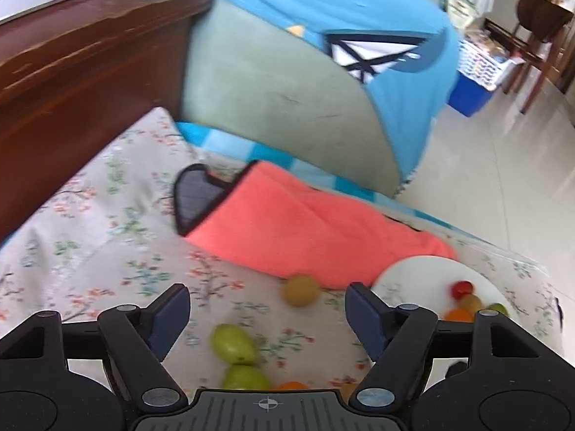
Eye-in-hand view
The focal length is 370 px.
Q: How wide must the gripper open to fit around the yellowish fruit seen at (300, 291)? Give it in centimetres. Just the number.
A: 3.0
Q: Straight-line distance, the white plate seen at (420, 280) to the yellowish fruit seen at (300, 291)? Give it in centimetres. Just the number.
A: 13.3
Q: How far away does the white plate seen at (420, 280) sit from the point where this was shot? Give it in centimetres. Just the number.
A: 34.1
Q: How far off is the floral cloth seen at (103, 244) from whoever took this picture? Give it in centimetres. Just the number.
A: 30.4
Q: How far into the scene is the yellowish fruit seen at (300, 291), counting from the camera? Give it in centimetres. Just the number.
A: 29.8
